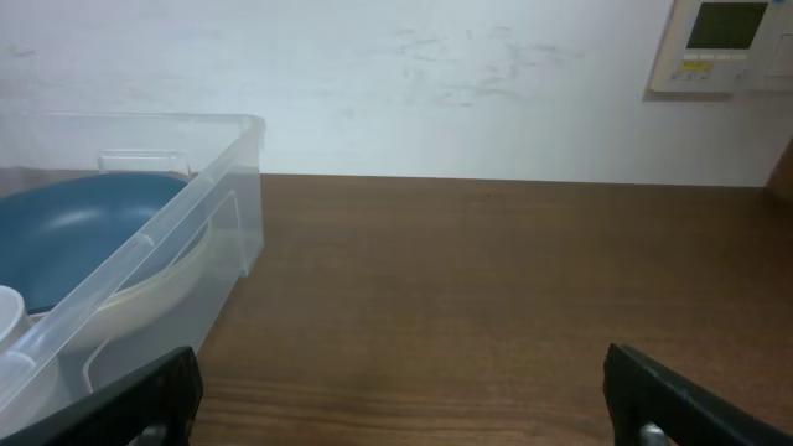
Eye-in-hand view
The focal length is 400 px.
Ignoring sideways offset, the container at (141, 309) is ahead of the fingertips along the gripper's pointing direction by 0.121m.
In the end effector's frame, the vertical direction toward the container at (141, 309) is down.
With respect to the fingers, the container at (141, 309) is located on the left.
